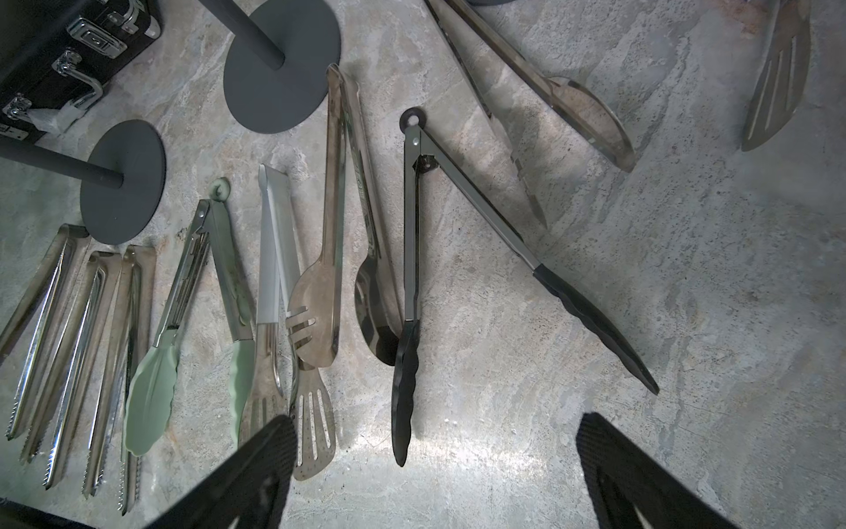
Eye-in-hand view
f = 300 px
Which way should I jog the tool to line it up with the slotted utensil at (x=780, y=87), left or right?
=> right
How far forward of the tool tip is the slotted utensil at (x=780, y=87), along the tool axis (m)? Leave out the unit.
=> 0.148
